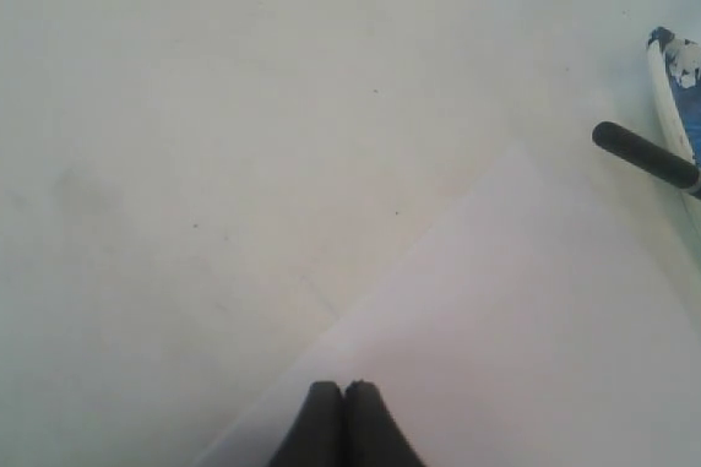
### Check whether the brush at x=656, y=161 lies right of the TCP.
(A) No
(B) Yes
B

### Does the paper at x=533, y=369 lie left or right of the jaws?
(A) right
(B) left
A

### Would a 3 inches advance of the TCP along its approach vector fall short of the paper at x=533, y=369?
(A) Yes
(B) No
B

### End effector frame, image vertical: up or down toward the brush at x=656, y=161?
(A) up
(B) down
A

